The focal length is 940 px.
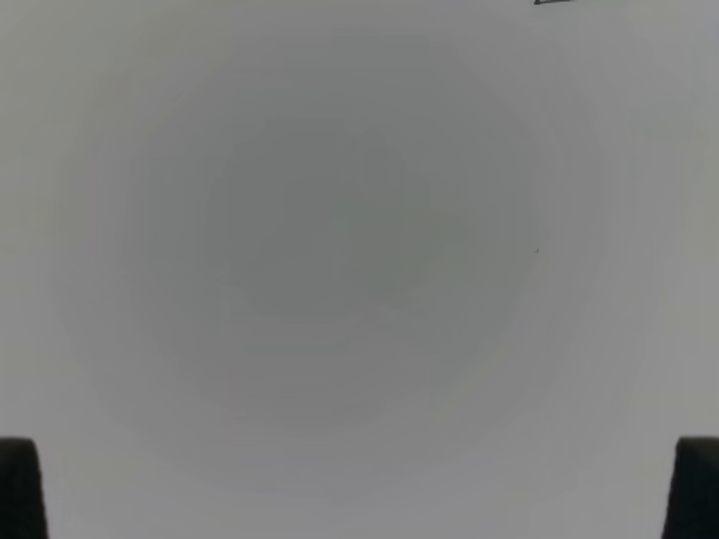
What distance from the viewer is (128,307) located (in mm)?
405

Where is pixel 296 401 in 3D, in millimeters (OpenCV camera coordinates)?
(-25, 53, 382)

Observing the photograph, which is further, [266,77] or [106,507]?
[266,77]

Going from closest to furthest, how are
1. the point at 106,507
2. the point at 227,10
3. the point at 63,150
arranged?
the point at 106,507 → the point at 63,150 → the point at 227,10

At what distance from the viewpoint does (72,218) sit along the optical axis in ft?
1.417

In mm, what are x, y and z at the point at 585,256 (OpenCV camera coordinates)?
(103, -6, 432)

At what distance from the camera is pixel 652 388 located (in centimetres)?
39.4

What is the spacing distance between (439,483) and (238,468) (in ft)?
0.253

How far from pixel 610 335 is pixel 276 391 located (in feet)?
0.474

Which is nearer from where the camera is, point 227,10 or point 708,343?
point 708,343

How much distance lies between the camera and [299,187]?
44.9cm

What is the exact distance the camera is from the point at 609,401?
1.278 ft

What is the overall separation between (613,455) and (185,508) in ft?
0.544

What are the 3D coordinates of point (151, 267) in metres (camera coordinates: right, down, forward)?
(-0.092, -0.001, 0.418)

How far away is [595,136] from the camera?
47.7 cm

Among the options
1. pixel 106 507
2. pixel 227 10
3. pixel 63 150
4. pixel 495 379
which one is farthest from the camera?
pixel 227 10

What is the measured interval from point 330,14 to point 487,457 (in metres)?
0.270

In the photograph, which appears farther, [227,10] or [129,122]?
[227,10]

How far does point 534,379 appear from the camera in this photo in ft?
1.292

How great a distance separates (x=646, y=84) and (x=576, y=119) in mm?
48

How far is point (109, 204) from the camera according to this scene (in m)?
0.438

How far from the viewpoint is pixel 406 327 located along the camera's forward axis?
0.405m
